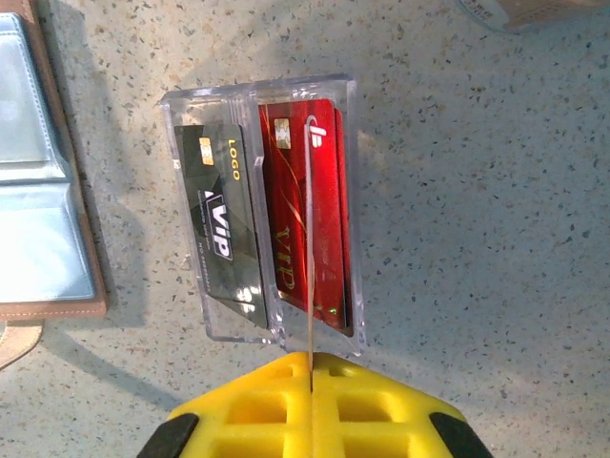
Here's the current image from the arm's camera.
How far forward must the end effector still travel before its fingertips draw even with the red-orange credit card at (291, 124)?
~6.8 cm
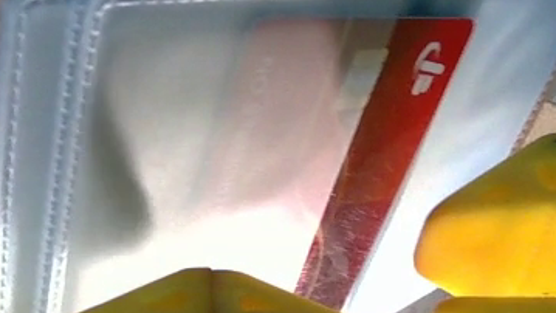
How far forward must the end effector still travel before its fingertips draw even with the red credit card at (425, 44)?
~3.0 cm
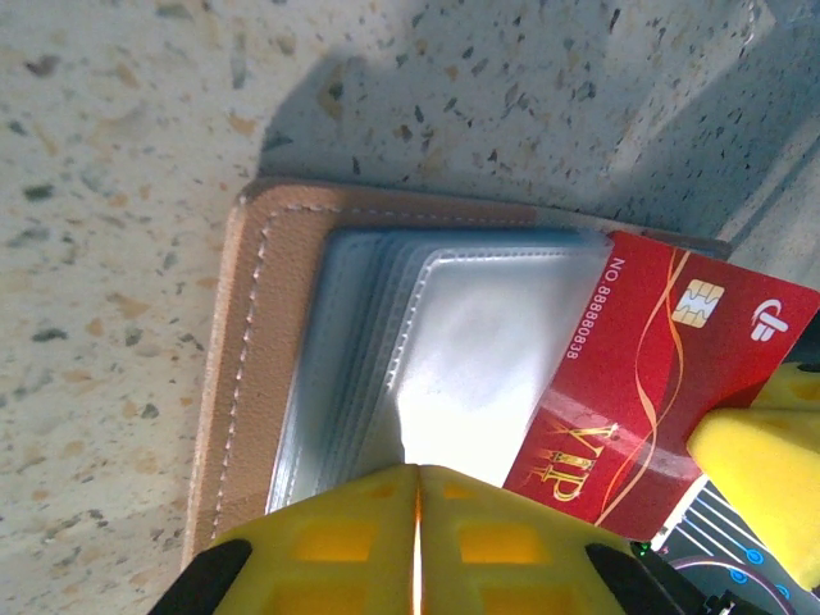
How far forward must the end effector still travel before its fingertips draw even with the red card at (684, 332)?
~3.6 cm
